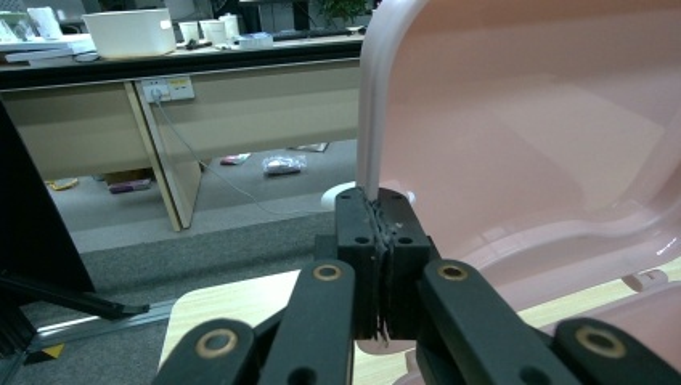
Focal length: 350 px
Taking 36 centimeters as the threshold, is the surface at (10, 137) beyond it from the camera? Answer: Yes.
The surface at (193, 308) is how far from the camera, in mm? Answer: 368 millimeters.
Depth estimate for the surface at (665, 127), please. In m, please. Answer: 0.202 meters.
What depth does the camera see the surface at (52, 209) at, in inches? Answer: 36.7 inches.
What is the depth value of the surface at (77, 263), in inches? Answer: 40.8 inches.
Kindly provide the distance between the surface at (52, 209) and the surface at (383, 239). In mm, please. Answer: 1157 millimeters.
